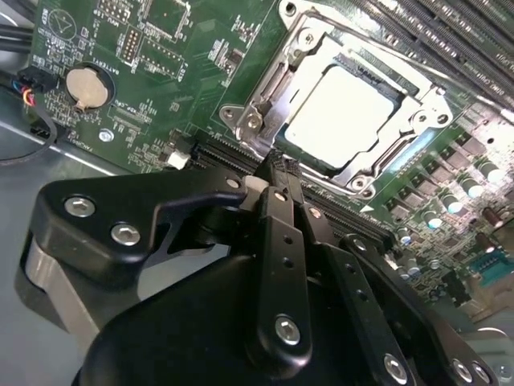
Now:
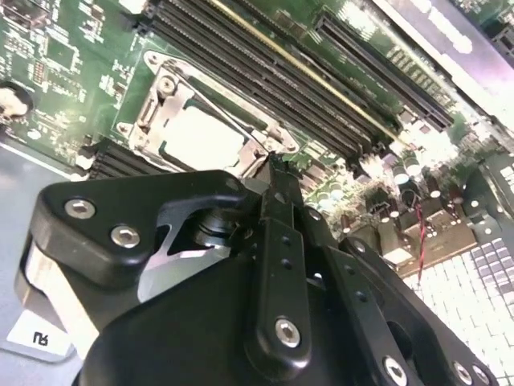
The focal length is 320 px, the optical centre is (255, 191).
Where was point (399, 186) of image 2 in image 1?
out of view
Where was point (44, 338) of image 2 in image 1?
out of view
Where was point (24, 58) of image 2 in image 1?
[116, 26]
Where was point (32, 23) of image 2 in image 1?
out of view
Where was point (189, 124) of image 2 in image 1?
[325, 94]
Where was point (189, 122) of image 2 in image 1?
[325, 92]
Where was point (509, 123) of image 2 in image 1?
out of view
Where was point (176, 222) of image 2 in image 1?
on the gripper
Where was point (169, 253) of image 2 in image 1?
on the gripper
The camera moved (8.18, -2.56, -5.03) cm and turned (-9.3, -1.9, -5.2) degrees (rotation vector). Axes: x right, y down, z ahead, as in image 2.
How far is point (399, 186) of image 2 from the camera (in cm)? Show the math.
Same point in image 1: out of view, so can't triangulate
Depth ≈ 21.0 cm
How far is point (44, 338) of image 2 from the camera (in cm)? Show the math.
Same point in image 1: out of view, so can't triangulate
Depth ≈ 17.7 cm
